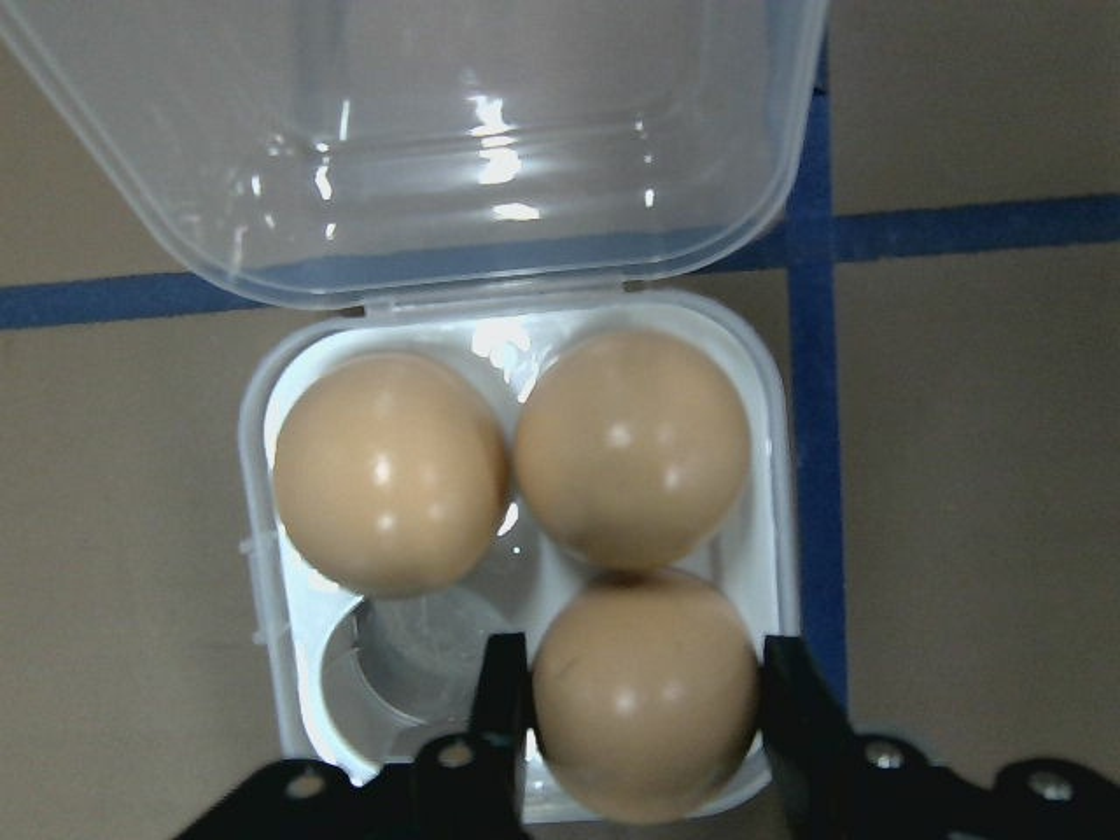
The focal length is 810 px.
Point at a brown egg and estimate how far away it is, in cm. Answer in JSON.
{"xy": [391, 476], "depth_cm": 13.4}
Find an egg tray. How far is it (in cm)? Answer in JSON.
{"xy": [375, 678], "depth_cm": 19.1}
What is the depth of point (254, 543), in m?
0.19
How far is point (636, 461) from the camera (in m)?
0.13
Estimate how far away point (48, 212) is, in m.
0.19
